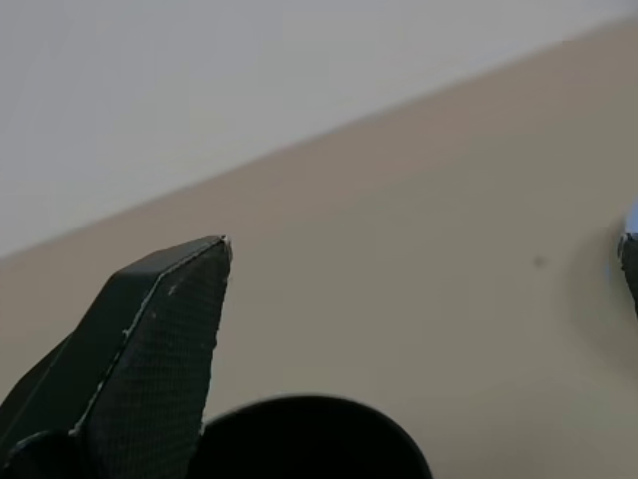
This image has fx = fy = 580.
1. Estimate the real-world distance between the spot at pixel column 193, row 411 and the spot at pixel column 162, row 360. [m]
Around 0.016 m, point to point.
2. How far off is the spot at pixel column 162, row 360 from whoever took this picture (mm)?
Around 74 mm.
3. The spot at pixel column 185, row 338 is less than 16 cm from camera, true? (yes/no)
Yes
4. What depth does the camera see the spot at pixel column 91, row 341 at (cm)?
Roughly 6.7 cm.
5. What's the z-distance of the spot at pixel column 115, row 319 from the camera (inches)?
The camera is 2.8 in from the spot at pixel column 115, row 319.
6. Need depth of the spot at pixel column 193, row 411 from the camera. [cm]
It's 8.6 cm away.
